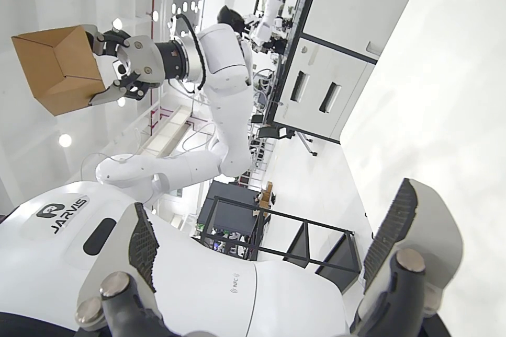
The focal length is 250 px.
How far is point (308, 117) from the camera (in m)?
1.080
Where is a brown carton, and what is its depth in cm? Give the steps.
Location: (57, 60)
Endpoints: (46, 30), (74, 109)
Size in the image = √((74 - 46)² + (109 - 30)²) = 84 px
True size ≈ 10.2 cm
Depth = focal length · true size / size in the image = 250 · 10.2 / 84 = 30.4 cm
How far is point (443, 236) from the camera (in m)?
0.076
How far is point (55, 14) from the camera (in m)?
4.027
